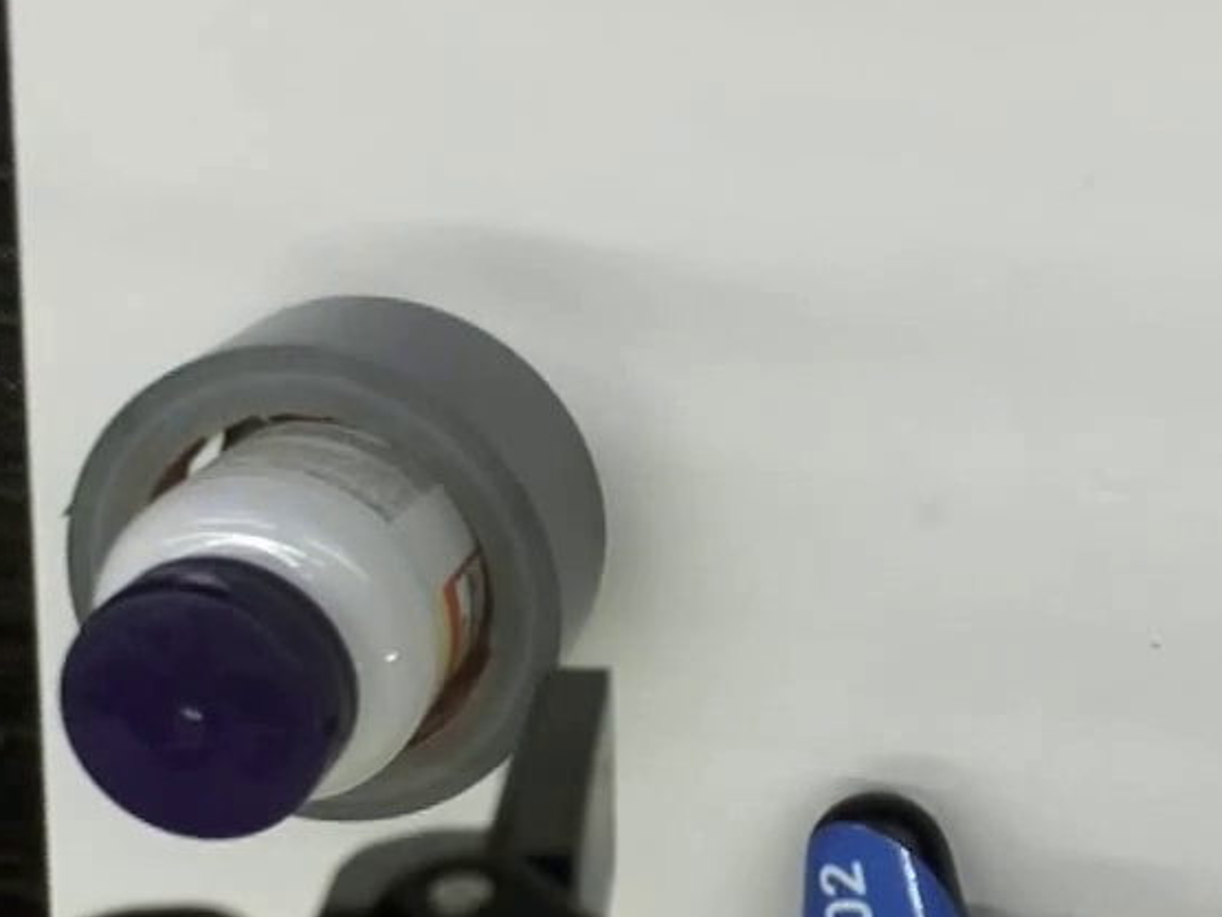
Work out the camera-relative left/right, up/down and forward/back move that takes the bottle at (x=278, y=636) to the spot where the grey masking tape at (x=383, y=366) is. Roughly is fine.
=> Right: 3 millimeters, up: 49 millimeters, forward: 58 millimeters
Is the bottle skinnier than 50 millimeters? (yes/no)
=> No
